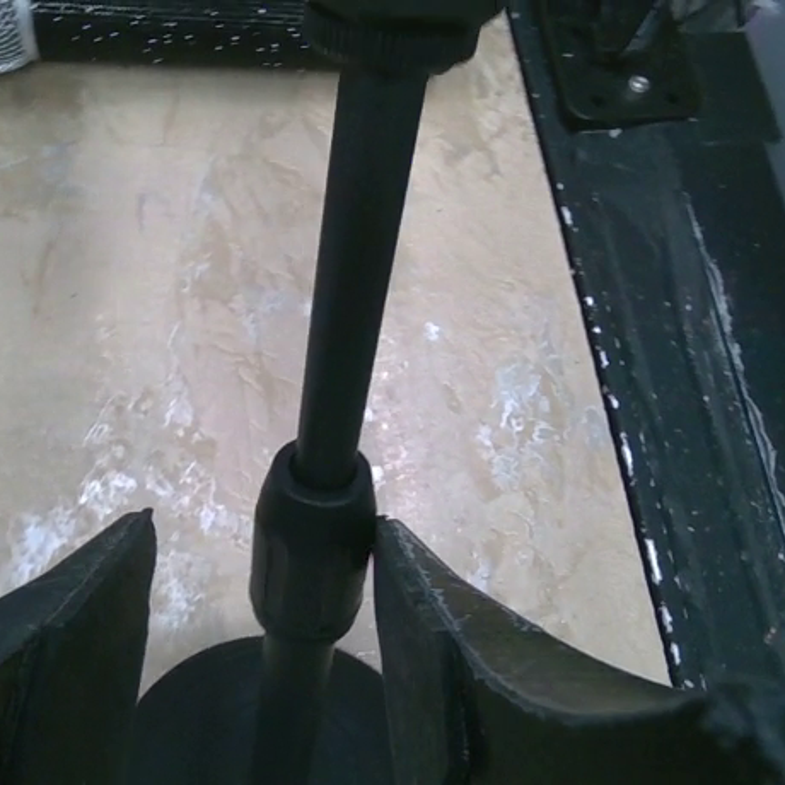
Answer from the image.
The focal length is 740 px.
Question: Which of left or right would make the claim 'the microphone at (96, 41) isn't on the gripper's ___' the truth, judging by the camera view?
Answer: right

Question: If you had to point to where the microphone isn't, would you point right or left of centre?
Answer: right

